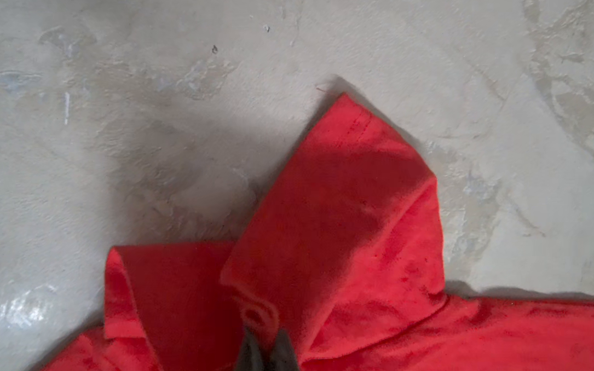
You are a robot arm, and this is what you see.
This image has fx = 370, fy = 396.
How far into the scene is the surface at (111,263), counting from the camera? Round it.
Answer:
around 16 cm
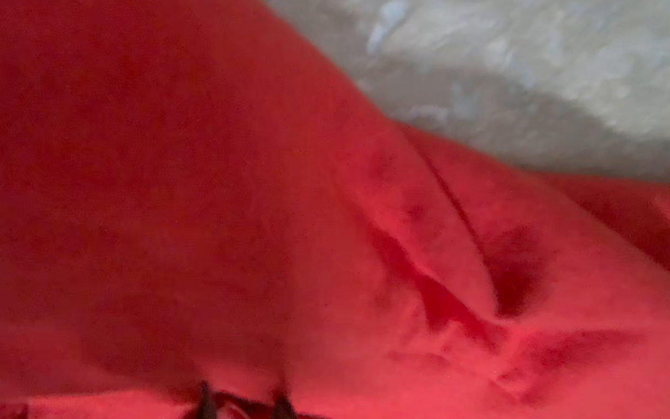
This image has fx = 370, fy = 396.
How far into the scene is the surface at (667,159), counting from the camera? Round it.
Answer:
around 10 cm
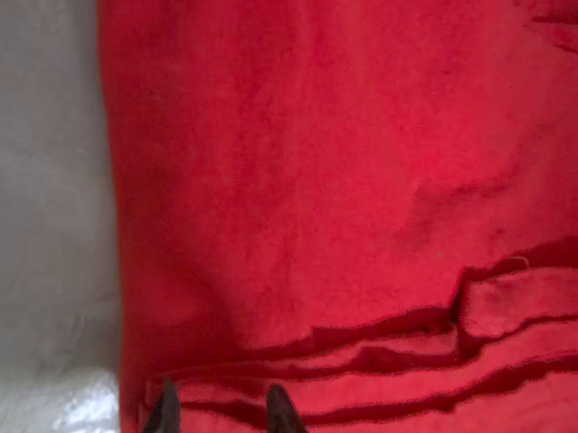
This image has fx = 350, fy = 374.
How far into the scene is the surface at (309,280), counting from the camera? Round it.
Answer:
around 12 cm
